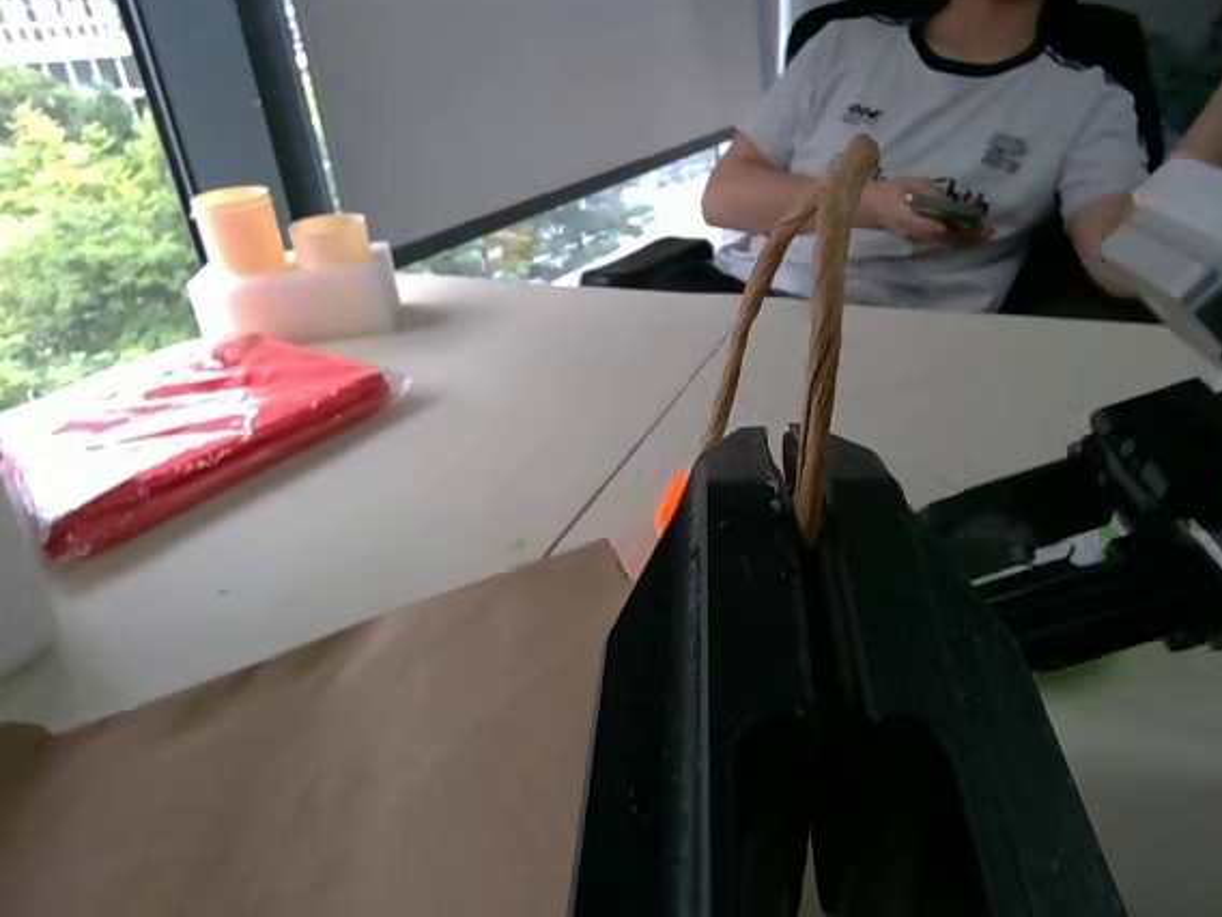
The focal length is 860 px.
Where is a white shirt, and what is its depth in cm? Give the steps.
Pixel: (1029, 132)
Edge pixels: (838, 22), (1028, 242)
Span in pixels = sqrt((1028 - 838)**2 + (242 - 22)**2) = 291 px
Real span ~ 35.5 cm
Distance from the camera = focal length * real span / span in pixels = 860 * 35.5 / 291 = 104.9 cm
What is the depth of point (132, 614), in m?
0.38
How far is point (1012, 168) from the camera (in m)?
0.96
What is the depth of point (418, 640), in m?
0.34
